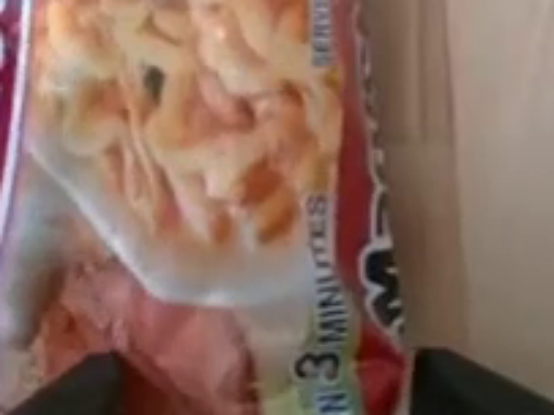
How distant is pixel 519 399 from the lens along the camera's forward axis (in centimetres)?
9.1

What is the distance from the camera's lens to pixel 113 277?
0.327ft

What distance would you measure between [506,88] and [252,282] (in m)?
0.04

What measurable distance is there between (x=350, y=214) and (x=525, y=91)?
0.03m

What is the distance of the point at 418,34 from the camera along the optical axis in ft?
0.39

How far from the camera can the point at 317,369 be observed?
95 mm

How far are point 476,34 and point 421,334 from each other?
4.0cm

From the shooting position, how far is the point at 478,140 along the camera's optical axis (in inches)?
4.54

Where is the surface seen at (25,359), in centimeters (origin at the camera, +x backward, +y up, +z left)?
(-10.7, -1.9, 3.2)

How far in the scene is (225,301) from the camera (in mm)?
95

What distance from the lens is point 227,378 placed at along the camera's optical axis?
3.74 inches

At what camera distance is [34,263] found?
10.5cm

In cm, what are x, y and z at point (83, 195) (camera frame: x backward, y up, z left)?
(-10.0, 0.1, 2.3)

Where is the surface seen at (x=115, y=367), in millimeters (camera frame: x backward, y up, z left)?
(-97, -18, 18)

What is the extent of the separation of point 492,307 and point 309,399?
0.03 meters

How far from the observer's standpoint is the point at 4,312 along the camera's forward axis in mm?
108
